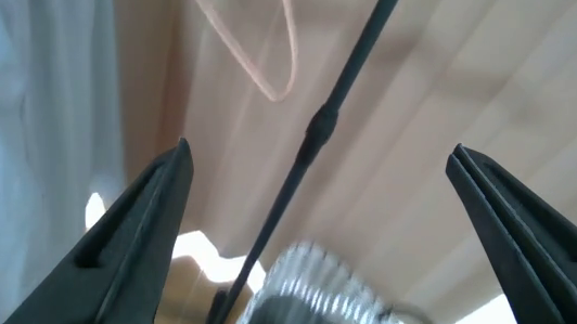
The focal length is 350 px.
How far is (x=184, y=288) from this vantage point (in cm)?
101.1

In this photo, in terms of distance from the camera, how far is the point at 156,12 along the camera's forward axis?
670 mm

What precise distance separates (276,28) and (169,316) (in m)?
0.791

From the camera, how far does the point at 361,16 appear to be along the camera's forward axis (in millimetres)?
655

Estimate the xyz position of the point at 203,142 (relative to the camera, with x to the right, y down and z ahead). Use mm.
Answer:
(-212, -50, 890)

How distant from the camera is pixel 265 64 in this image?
746 millimetres

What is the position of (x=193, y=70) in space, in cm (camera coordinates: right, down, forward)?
(-20.5, -19.8, 77.4)

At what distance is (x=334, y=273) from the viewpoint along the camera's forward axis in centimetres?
79.4

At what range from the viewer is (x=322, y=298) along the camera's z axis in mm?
829

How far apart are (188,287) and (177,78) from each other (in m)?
0.596

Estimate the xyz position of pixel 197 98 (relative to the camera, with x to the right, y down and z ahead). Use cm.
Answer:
(-20.6, -14.7, 81.5)

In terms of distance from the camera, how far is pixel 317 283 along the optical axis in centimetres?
82.2

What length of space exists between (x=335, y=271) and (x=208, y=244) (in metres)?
0.495

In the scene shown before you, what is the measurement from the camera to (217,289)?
1.044m

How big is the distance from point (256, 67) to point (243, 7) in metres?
0.121

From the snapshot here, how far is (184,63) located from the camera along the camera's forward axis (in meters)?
0.764
